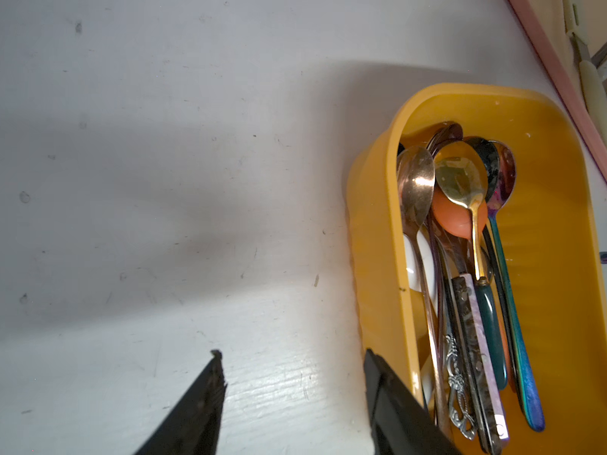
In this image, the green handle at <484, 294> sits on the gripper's right.
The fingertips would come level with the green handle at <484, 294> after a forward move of 84 mm.
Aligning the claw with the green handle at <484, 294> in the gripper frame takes 141 mm to the right and 42 mm down.
